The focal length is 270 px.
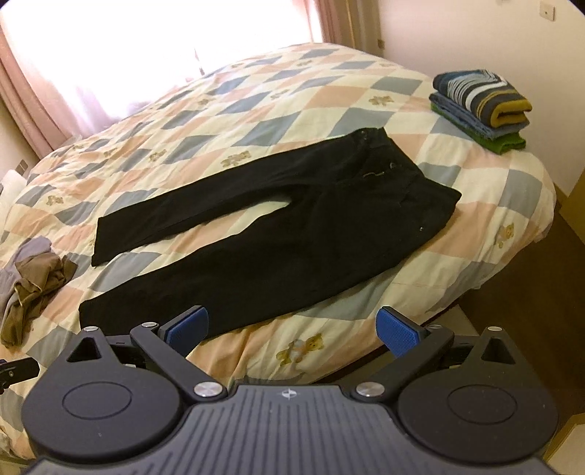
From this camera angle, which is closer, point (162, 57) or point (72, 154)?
point (72, 154)

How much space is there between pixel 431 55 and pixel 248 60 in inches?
49.17

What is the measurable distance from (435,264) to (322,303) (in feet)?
0.70

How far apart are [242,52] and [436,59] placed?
1.38 meters

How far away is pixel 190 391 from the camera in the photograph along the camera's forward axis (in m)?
0.06

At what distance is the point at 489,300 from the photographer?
0.91 metres

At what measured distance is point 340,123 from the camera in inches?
27.07

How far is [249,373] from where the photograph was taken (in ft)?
1.36

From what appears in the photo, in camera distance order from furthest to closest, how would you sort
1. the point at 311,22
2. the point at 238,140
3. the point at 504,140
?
the point at 311,22, the point at 238,140, the point at 504,140

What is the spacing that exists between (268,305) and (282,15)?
6.899ft

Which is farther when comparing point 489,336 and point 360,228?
point 360,228

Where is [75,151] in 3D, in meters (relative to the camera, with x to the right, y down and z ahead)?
(-1.117, -0.511, 1.011)

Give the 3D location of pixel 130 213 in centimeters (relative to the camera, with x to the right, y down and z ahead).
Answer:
(-45.4, -10.3, 66.9)

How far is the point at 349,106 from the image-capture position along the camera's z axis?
0.71m

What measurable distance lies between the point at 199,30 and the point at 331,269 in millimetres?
1960

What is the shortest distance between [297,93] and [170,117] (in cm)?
56.5

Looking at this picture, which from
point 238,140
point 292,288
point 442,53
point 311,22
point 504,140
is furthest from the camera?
point 311,22

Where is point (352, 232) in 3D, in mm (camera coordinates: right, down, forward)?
(104, -31, 471)

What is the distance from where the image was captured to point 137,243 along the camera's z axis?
0.60m

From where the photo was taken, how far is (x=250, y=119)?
2.648 feet

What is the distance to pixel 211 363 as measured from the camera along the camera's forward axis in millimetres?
409

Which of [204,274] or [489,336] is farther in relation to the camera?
[204,274]

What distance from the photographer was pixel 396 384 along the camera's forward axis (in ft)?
0.20
